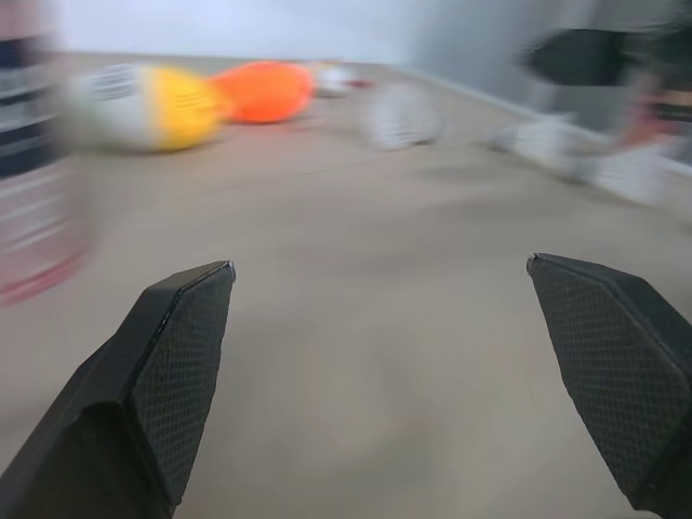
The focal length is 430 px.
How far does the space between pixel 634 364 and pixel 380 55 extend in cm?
86.7

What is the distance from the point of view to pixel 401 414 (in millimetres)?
155

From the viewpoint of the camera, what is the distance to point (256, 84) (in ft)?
1.252

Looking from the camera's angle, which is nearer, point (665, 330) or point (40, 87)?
point (665, 330)

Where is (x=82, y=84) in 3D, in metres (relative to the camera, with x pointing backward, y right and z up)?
(-0.270, -0.170, 0.111)

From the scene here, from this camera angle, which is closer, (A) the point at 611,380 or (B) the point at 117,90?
(A) the point at 611,380

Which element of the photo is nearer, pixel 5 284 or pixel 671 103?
pixel 5 284

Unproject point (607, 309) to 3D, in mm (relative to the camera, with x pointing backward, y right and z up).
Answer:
(-73, 45, -9)

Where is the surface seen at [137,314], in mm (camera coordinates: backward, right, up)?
(-69, -34, -9)

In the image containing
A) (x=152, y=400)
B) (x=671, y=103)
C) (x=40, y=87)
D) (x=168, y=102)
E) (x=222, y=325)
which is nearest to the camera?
(x=152, y=400)

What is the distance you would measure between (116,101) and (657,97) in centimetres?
32.1

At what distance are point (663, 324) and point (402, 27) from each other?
90.2 cm

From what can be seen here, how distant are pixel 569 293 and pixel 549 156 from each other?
394 millimetres

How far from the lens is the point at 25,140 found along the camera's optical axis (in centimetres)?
14.7

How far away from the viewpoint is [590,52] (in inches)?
8.92

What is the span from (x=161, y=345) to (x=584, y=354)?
7.5 cm

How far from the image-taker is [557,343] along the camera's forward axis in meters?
0.091

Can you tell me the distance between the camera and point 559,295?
9.0 centimetres

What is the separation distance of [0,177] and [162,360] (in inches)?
5.02

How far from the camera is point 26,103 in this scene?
0.144 m

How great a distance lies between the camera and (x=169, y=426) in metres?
0.065

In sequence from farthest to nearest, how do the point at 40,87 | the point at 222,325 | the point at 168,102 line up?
the point at 168,102, the point at 40,87, the point at 222,325

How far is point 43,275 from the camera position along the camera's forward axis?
171 mm
